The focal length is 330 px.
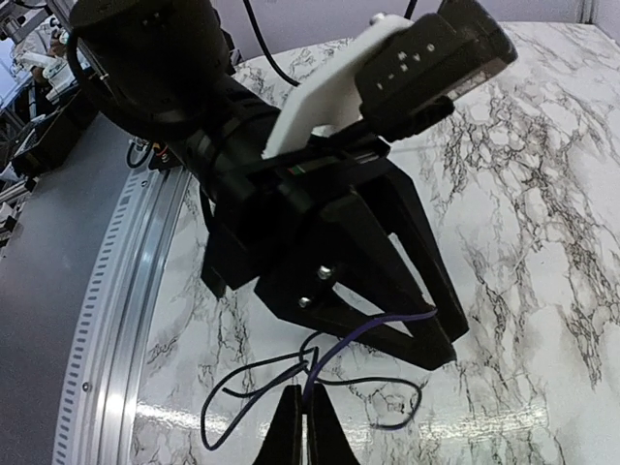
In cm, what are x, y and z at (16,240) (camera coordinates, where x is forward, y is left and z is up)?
(49.9, 56.9, -2.1)

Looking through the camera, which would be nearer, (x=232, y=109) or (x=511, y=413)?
(x=232, y=109)

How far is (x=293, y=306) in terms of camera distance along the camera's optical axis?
0.464 feet

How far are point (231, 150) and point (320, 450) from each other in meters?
0.122

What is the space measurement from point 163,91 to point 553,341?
11.41 inches

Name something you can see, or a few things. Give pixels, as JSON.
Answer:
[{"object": "dark cable", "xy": [360, 329]}]

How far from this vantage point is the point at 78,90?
602mm

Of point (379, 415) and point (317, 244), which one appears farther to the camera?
point (379, 415)

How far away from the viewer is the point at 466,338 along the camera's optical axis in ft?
0.704

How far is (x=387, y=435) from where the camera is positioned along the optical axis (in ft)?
0.640

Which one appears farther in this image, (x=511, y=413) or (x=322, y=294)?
(x=511, y=413)

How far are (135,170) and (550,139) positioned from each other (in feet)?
1.807

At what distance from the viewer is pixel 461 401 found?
0.192 meters

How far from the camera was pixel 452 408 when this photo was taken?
19.1 centimetres

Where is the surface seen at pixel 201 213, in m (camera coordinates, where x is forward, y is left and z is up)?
(0.359, 0.112, 0.018)

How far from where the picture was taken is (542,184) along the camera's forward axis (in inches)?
10.16

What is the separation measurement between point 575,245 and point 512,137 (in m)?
0.136

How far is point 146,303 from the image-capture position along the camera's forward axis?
0.317 m
